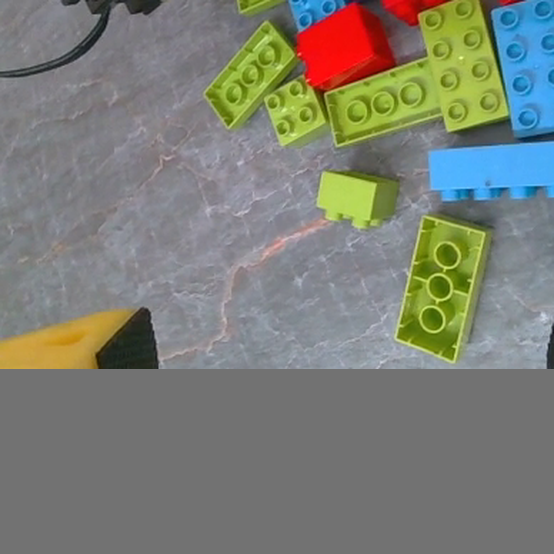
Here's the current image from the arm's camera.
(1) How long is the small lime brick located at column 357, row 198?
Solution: 4.2 cm
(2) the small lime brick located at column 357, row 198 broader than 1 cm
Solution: Yep
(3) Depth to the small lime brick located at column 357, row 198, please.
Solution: 28.1 cm
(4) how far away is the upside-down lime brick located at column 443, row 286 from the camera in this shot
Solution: 27.4 cm
